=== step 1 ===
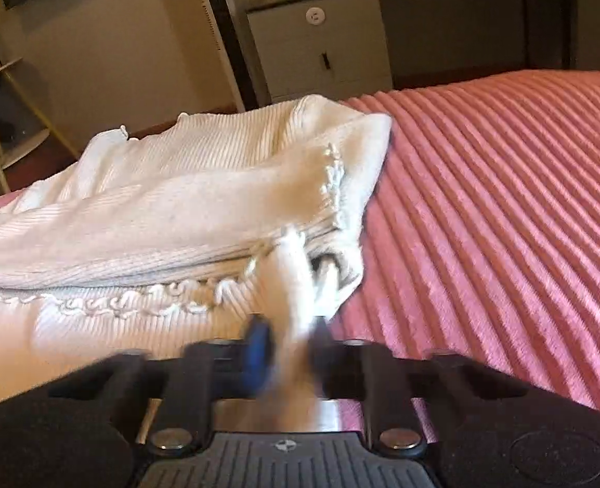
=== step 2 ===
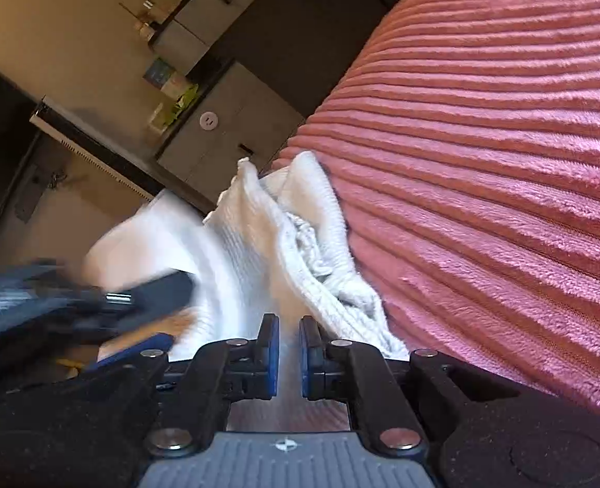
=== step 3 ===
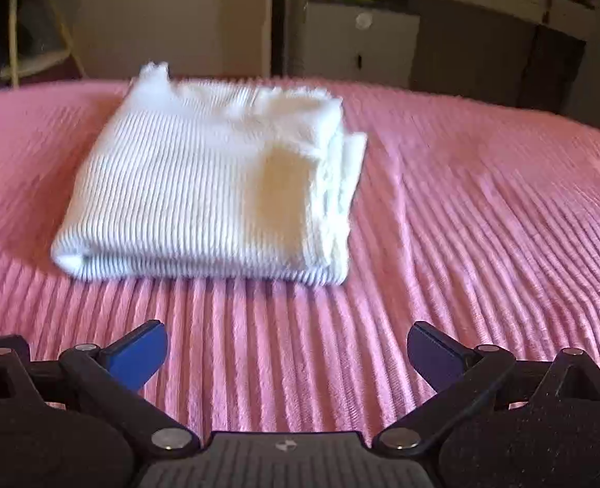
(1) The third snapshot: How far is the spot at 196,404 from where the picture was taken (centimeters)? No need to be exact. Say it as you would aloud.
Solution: Twenty centimetres
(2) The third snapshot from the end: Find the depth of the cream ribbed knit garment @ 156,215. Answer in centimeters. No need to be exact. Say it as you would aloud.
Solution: Twenty-six centimetres
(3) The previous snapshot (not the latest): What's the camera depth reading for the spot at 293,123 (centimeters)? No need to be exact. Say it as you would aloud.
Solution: One hundred twenty-nine centimetres
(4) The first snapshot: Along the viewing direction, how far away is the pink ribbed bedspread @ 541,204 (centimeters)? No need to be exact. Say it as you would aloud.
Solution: Nineteen centimetres
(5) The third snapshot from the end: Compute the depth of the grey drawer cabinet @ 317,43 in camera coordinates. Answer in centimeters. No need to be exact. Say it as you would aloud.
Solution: One hundred fifteen centimetres
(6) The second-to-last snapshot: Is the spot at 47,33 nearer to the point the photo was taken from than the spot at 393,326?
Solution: Nope
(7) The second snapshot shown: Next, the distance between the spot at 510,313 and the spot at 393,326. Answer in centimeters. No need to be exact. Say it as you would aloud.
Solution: Five centimetres
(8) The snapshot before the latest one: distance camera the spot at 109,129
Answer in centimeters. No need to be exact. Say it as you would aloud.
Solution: One hundred forty-four centimetres
